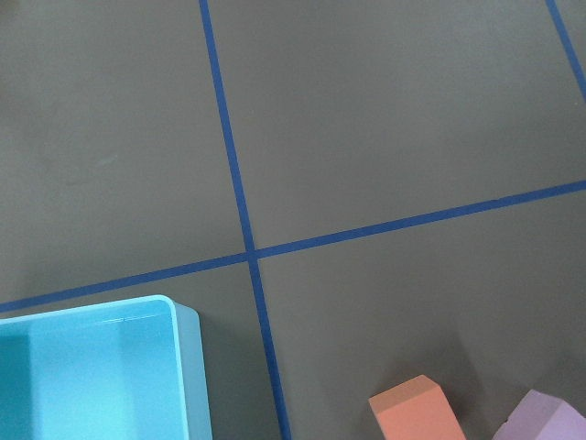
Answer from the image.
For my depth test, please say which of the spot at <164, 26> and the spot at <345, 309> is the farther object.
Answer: From the camera's viewpoint, the farther of the spot at <164, 26> and the spot at <345, 309> is the spot at <164, 26>.
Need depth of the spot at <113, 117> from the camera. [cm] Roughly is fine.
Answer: The spot at <113, 117> appears at a camera distance of 50 centimetres.
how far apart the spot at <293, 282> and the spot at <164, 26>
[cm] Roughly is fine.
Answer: distance from the spot at <293, 282> to the spot at <164, 26> is roughly 35 centimetres
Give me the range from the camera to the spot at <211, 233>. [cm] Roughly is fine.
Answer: The spot at <211, 233> appears at a camera distance of 46 centimetres.
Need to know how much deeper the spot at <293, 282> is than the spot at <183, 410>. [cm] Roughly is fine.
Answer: The additional distance from the camera to the spot at <293, 282>, beyond the spot at <183, 410>, is 12 centimetres.
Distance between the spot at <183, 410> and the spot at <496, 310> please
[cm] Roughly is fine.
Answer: The distance of the spot at <183, 410> from the spot at <496, 310> is about 31 centimetres.
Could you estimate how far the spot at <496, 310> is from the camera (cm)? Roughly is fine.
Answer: The spot at <496, 310> has a depth from the camera of 43 centimetres.
